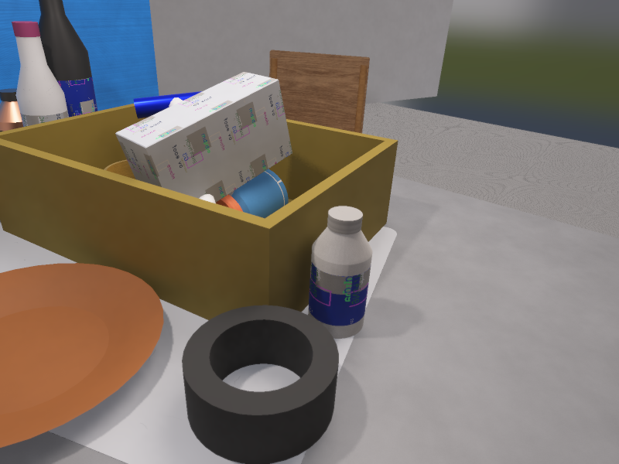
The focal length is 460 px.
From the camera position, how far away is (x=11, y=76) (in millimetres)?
882

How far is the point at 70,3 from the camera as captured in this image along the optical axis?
92.6 centimetres

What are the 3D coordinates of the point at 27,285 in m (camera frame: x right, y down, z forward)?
(-0.279, 0.053, 0.456)

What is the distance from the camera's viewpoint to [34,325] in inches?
16.52

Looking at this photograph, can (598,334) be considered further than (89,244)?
No

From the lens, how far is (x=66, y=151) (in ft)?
2.01

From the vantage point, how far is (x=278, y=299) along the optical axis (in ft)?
1.34

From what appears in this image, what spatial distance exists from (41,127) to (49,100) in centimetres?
8.2

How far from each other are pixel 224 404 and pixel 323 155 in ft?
1.37

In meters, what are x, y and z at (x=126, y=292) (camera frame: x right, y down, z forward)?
(-0.179, 0.059, 0.450)

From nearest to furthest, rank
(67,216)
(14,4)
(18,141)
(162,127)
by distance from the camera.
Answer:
(162,127)
(67,216)
(18,141)
(14,4)

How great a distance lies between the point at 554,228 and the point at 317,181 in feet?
1.14

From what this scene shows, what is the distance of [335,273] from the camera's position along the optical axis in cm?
39.7

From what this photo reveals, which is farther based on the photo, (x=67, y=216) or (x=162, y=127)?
(x=67, y=216)

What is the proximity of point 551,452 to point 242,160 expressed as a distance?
15.29 inches

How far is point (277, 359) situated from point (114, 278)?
0.638ft

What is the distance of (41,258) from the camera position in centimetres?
52.7

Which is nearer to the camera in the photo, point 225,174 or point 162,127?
point 162,127

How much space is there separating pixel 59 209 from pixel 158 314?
187 millimetres

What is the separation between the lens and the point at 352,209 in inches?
16.06

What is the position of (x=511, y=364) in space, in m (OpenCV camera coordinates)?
(0.180, 0.118, 0.411)

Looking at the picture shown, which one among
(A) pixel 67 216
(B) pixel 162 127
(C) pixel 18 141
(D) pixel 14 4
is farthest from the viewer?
(D) pixel 14 4

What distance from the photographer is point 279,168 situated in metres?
0.69
